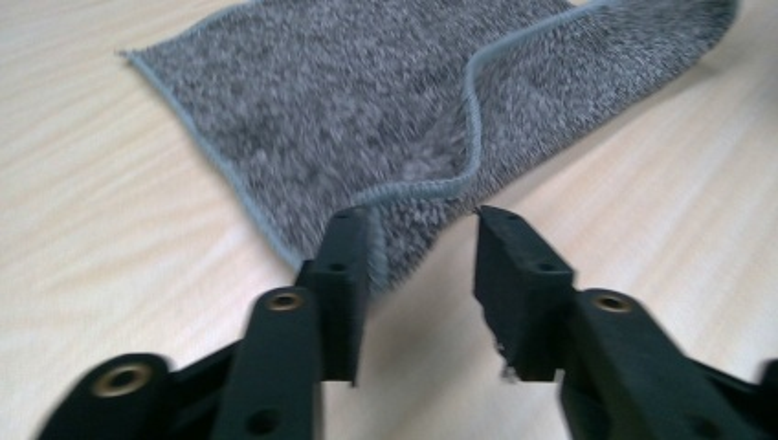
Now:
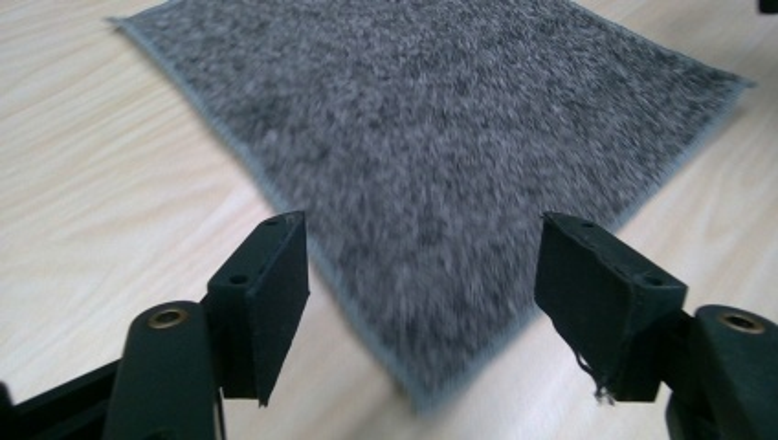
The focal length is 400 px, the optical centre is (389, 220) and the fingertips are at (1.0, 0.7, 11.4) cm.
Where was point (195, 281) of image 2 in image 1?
[183, 328]
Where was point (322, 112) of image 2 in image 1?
[314, 130]
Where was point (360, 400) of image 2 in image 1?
out of view
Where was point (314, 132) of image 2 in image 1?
[304, 151]
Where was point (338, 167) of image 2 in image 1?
[328, 187]
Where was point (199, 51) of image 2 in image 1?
[199, 76]
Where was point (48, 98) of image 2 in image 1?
[54, 139]
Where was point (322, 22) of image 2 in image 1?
[325, 45]
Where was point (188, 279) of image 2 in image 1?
[174, 328]
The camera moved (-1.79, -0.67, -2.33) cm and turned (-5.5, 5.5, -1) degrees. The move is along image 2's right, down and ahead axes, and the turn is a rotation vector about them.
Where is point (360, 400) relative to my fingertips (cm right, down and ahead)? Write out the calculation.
In image 1: out of view, so can't triangulate
Depth by eye ≈ 14.5 cm
Right of the camera = (x - centre x) * depth / focal length = (360 - 389) * 14.5 / 400 = -1.1 cm
Down from the camera = (y - centre y) * depth / focal length = (400 - 220) * 14.5 / 400 = 6.5 cm
Offset = (right, down, depth) - fingertips = (-1.1, 6.5, 14.5) - (1.0, 0.7, 11.4) = (-2.1, 5.8, 3.1) cm
If I closed now, would that point be between the fingertips? no
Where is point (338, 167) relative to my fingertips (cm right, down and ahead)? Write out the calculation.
In image 1: (328, 187)
Lens distortion: small
Corrected for the turn = (328, 187) rotated by (5.5, -5.5, 1) degrees = (288, 145)
Disparity in x = 288 - 338 = -50 px
Pixels from centre = 288 - 389 = -101 px
Depth = (focal length * move right - pixels from centre * move ahead) / disparity = (400 * (-1.79) - (-101) * (-2.33)) / (-50) = (-716 - 235.33) / (-50) = -951.33 / (-50) = 19.0 cm
Right of the camera = (x - centre x) * depth / focal length = (338 - 389) * 19.0 / 400 = -2.4 cm
Down from the camera = (y - centre y) * depth / focal length = (167 - 220) * 19.0 / 400 = -2.5 cm
Offset = (right, down, depth) - fingertips = (-2.4, -2.5, 19.0) - (1.0, 0.7, 11.4) = (-3.4, -3.2, 7.6) cm
If I closed now, would that point be between the fingertips? no
